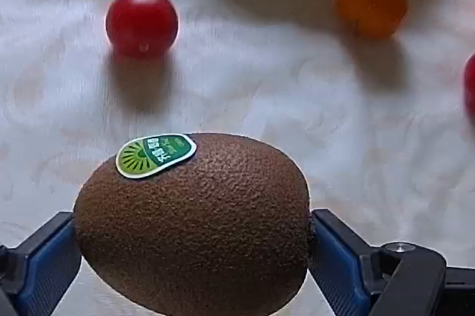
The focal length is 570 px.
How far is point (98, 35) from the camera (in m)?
0.250
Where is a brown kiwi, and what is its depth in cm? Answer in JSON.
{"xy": [208, 240], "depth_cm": 12.0}
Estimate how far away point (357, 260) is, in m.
0.105
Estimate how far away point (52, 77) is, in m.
0.233
